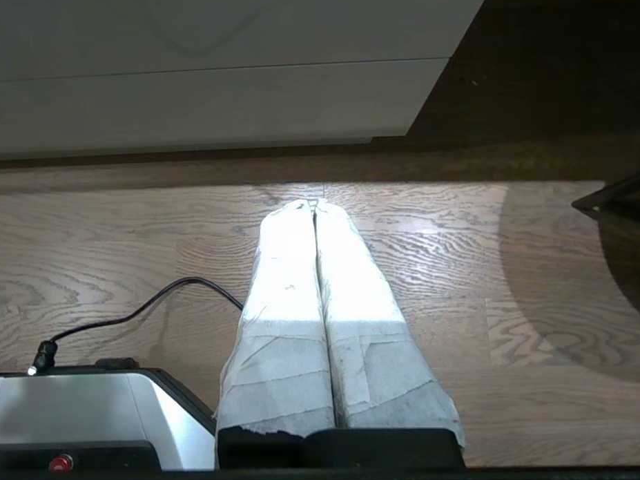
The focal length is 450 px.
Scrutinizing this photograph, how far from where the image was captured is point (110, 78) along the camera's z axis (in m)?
0.58

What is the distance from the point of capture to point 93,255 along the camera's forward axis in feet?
2.85

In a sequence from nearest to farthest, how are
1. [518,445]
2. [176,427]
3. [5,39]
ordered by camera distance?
1. [5,39]
2. [176,427]
3. [518,445]

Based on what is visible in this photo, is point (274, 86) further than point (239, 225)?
No

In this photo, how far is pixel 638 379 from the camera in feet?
2.89

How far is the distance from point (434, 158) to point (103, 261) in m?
0.71

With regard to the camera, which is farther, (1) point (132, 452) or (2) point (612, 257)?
(2) point (612, 257)

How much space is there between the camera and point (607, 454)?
2.785 ft

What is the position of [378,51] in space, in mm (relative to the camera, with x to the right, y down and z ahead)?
(72, -239, 573)

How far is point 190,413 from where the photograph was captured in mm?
593

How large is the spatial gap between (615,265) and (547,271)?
0.431 ft

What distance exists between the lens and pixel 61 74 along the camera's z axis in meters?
0.56

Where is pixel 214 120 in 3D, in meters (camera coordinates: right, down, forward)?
(-0.179, -0.201, 0.735)

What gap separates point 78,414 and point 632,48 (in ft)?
4.16

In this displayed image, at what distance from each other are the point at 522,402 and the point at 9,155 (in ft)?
3.64

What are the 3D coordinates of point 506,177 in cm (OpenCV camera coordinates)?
(37.3, -12.6, 94.2)

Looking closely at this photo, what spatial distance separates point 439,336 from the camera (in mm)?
874

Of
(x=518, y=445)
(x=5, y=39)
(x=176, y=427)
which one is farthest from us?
(x=518, y=445)

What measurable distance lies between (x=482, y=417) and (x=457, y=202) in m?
0.41

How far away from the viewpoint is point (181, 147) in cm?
85.8

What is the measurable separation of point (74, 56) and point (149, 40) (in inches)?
4.27

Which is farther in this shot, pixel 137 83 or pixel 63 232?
pixel 63 232

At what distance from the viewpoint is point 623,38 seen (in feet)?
3.34
